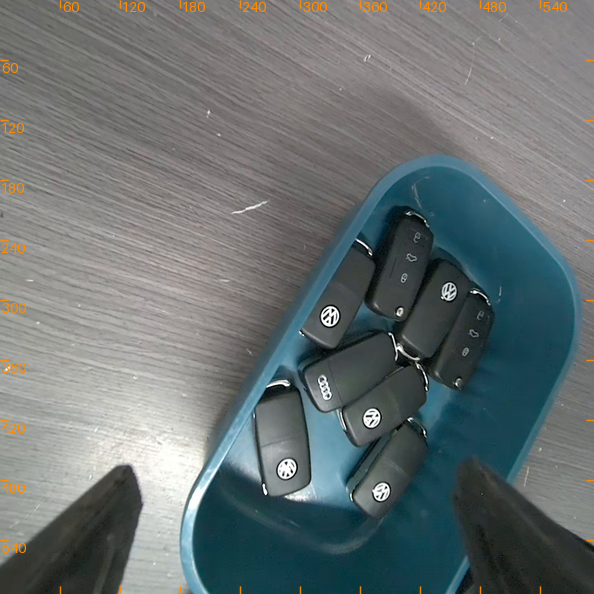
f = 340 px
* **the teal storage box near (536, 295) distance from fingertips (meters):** 0.201
